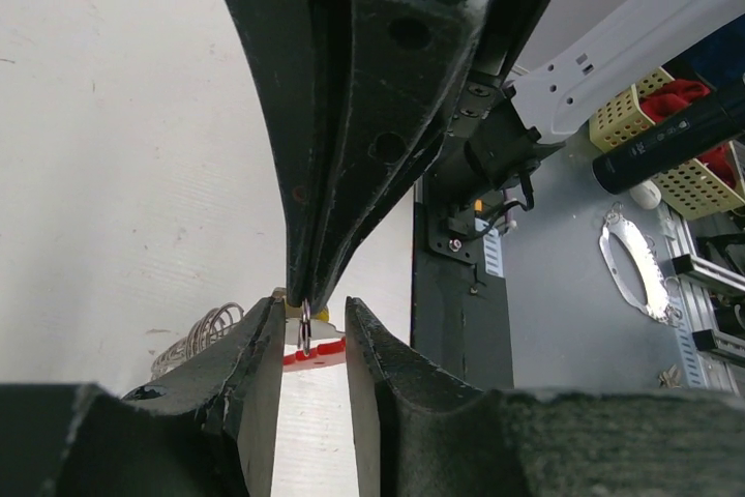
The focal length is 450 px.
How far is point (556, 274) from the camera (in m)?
0.58
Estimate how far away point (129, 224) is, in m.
0.37
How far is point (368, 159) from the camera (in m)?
0.12
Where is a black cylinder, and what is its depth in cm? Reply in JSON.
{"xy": [713, 121], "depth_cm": 59.2}
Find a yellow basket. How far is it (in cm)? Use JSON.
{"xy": [694, 191], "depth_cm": 75.8}
